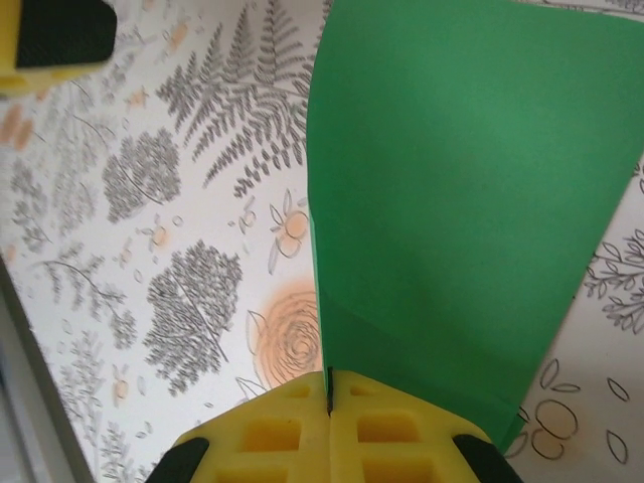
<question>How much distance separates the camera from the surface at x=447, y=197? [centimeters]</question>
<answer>Around 11.5 centimeters</answer>
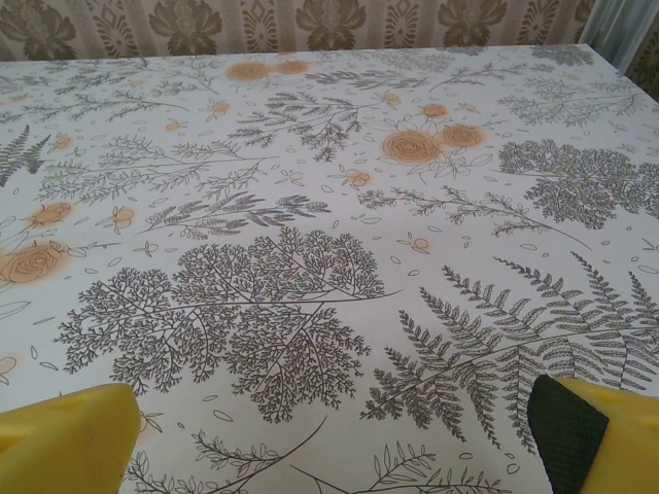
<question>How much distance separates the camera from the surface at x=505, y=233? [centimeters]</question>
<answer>Around 22.8 centimeters</answer>
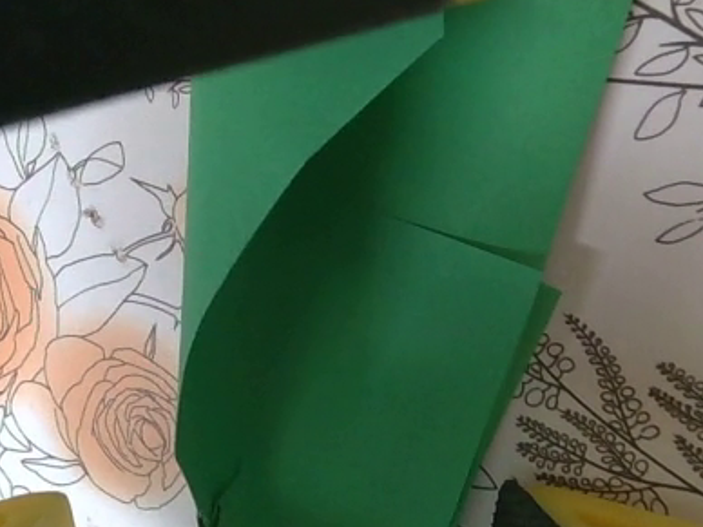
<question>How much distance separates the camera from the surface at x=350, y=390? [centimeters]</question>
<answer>Around 10.2 centimeters</answer>
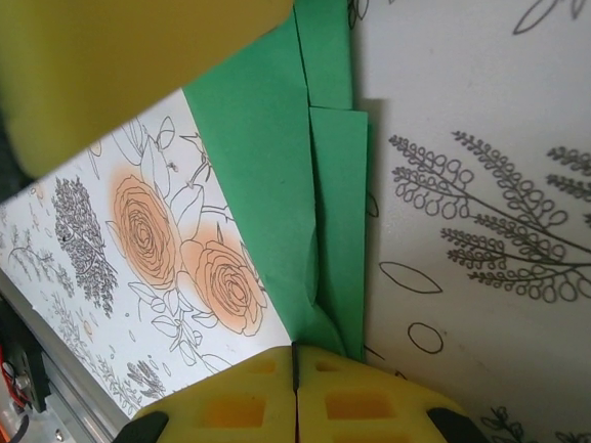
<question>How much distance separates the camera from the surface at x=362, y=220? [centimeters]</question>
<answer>Around 7.0 centimeters</answer>
